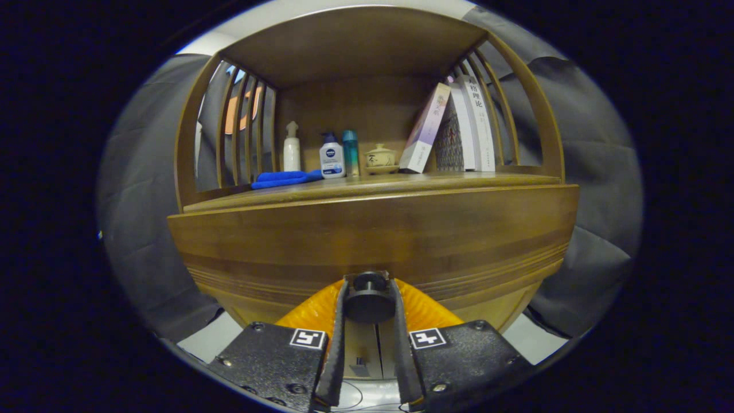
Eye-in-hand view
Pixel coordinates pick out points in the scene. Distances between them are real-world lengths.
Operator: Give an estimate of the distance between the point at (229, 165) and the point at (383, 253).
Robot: Somewhere around 34.7 centimeters.
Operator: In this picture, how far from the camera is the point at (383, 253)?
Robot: The camera is 15.8 centimeters from the point at (383, 253).
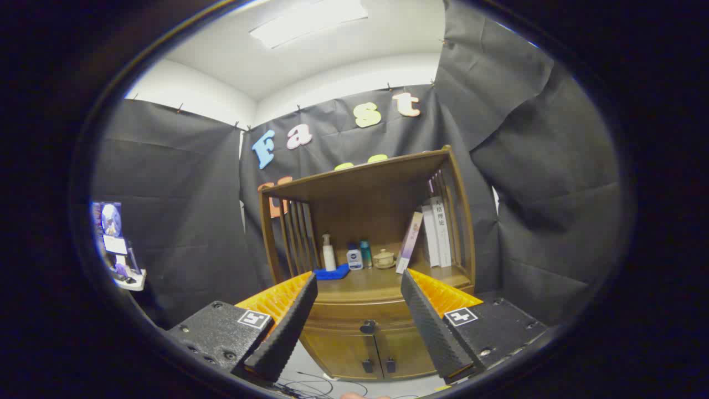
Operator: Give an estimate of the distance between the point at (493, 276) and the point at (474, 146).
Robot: Somewhere around 94.6 centimeters.
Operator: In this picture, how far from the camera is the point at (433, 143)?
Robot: The camera is 109.5 centimeters from the point at (433, 143).
